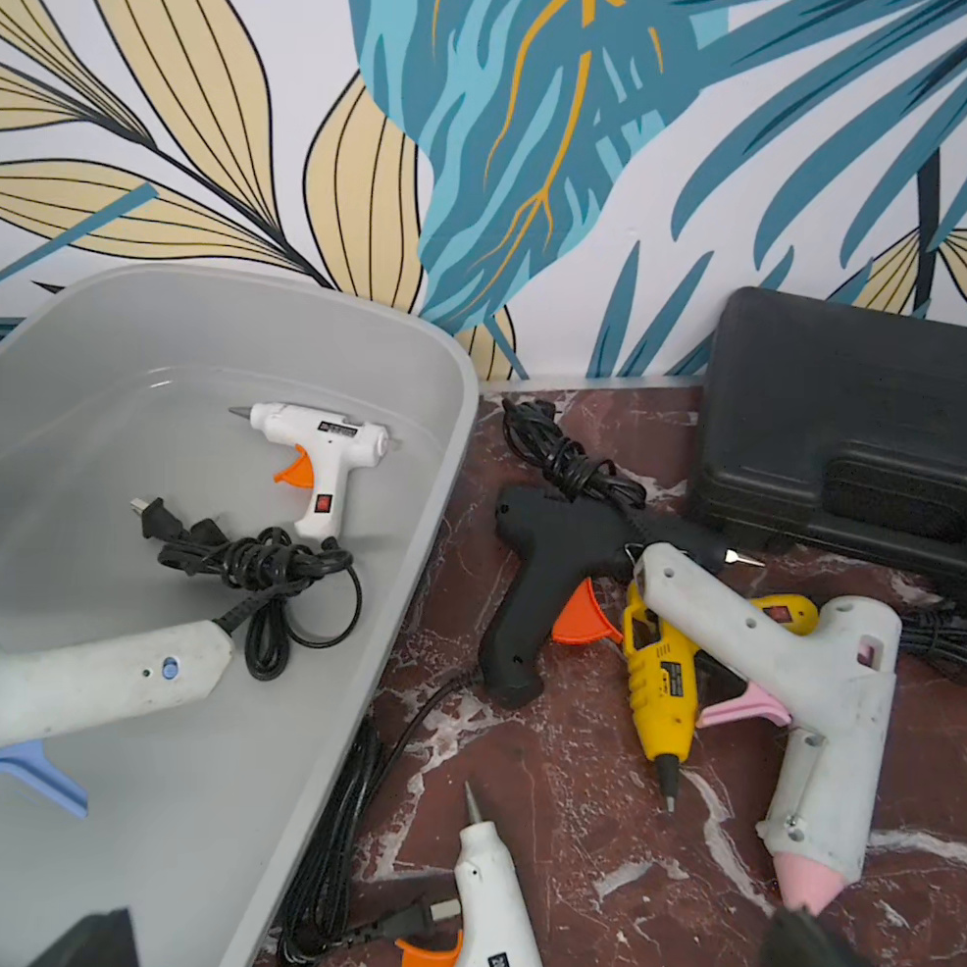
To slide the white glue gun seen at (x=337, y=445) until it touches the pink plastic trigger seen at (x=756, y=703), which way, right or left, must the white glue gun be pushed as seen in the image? right
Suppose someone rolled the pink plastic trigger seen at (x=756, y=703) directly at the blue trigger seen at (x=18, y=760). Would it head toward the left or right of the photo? left
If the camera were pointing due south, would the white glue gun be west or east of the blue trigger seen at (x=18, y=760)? west
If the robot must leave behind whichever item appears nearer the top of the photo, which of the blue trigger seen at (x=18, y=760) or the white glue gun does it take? the blue trigger
